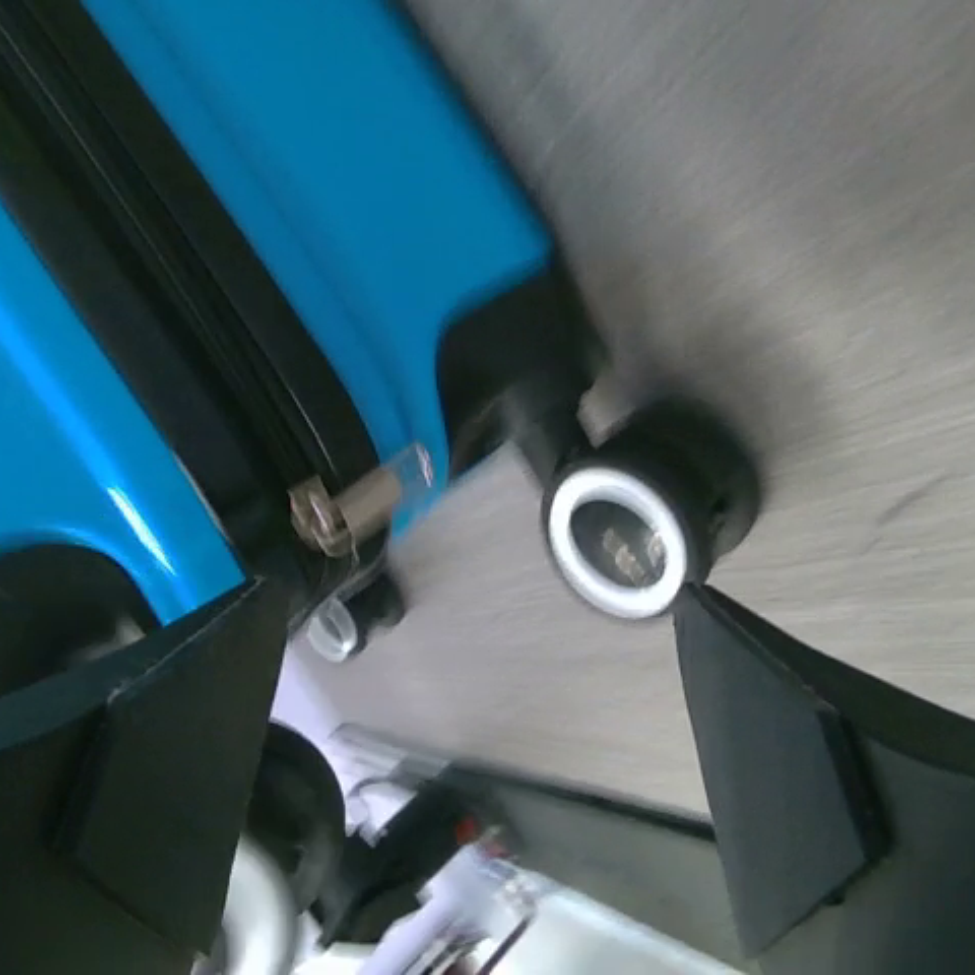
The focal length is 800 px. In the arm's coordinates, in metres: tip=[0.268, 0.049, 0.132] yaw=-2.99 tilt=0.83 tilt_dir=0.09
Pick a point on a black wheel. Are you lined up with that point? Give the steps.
Black wheel: at (644, 512)
Going straight down, the gripper lands at: (826, 327)
Gap right in the image ≈ -0.010 m
Gap up in the image ≈ -0.043 m
Image right, in the arm's axes = (cos(yaw), sin(yaw)) = (cos(-2.99), sin(-2.99)) = (-0.989, -0.151)
Image up, in the arm's axes = (-sin(yaw), cos(yaw)) = (0.151, -0.989)
Move = gap right × image right + gap up × image up = -0.010 × (-0.989, -0.151) + (-0.043) × (0.151, -0.989) = (0.003, 0.044) m
Goal = tip + move = (0.268, 0.049) + (0.003, 0.044) = (0.271, 0.093) m
Length of the move = √(0.003² + 0.044²) = 0.044 m
Lined up (within 0.02 m)? 0.044 ≥ 0.02, so no
